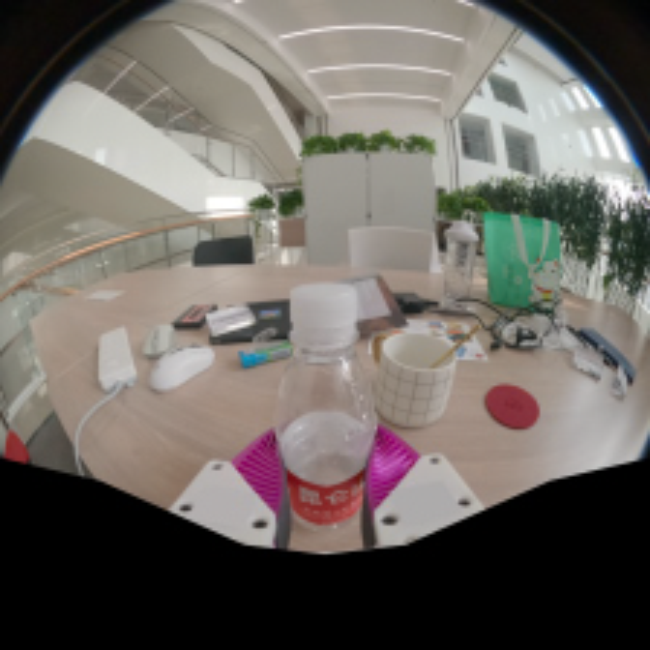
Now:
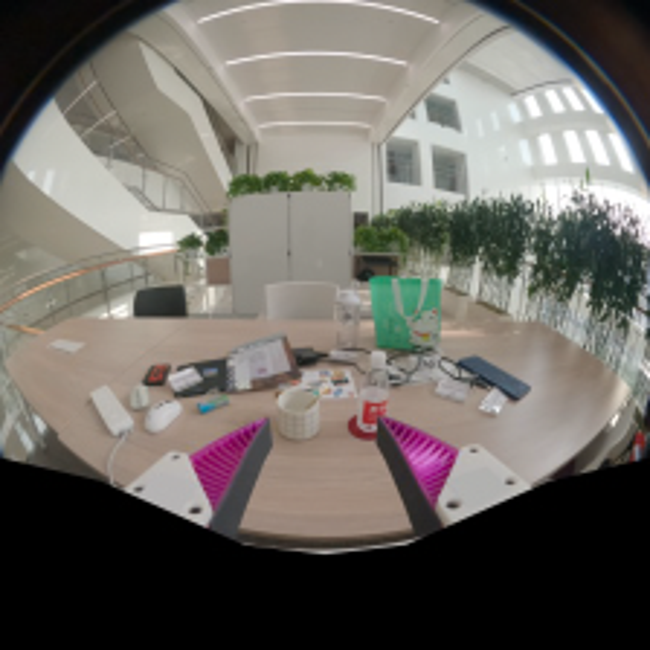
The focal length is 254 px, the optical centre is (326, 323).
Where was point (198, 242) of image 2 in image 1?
[270, 203]
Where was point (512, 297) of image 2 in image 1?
[590, 285]
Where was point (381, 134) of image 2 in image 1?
[452, 109]
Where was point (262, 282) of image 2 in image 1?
[339, 246]
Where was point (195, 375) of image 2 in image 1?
[246, 316]
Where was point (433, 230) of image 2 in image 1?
[514, 206]
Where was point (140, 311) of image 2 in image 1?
[200, 260]
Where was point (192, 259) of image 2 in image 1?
[265, 221]
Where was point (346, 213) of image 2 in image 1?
[428, 176]
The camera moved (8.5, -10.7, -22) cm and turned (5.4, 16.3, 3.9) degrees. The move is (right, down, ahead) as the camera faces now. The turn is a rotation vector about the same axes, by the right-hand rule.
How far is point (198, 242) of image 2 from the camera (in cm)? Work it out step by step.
Match in image 1: (270, 203)
Lens distortion: too large to triangulate
Estimated depth: about 301.5 cm
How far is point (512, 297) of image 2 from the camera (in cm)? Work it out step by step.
Match in image 1: (590, 285)
Lens distortion: too large to triangulate
Estimated depth: about 269.0 cm
